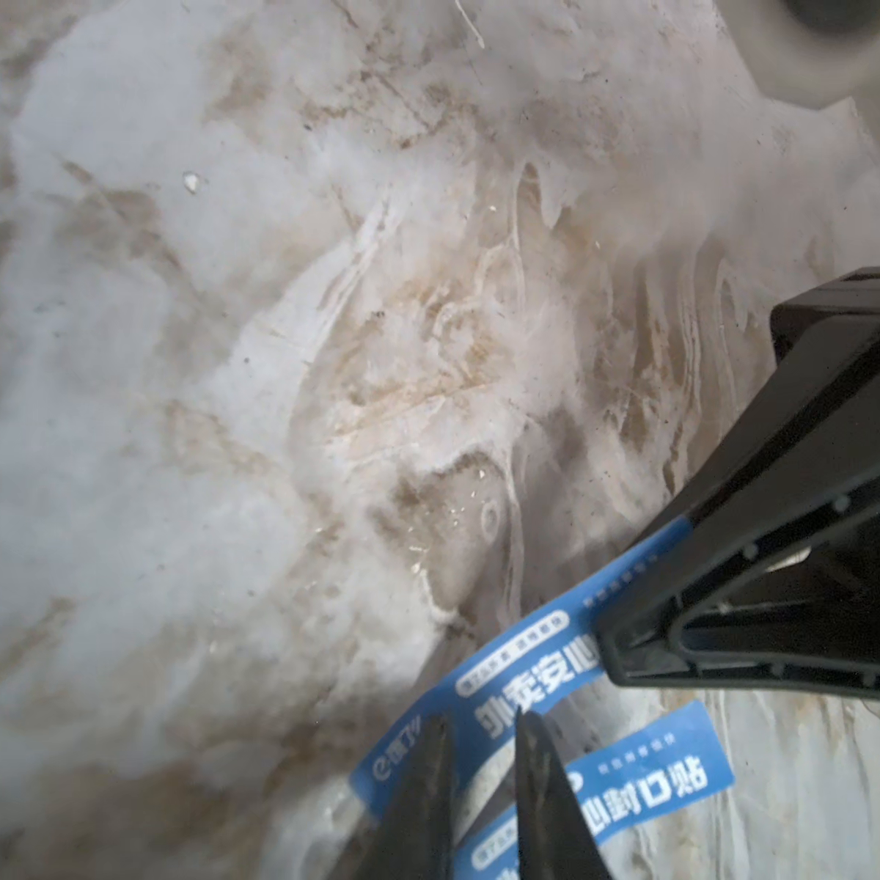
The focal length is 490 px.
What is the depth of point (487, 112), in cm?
15.0
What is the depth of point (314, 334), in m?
0.104
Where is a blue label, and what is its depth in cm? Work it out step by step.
Position in the image: (536, 664)
Endpoints: (502, 634), (558, 701)
Span in pixels = √((558 − 502)² + (701 − 634)²) = 87 px
Physical span ≈ 1.6 cm
Depth = focal length × physical span / span in pixels = 490 × 1.6 / 87 = 9.0 cm
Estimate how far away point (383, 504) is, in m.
0.103
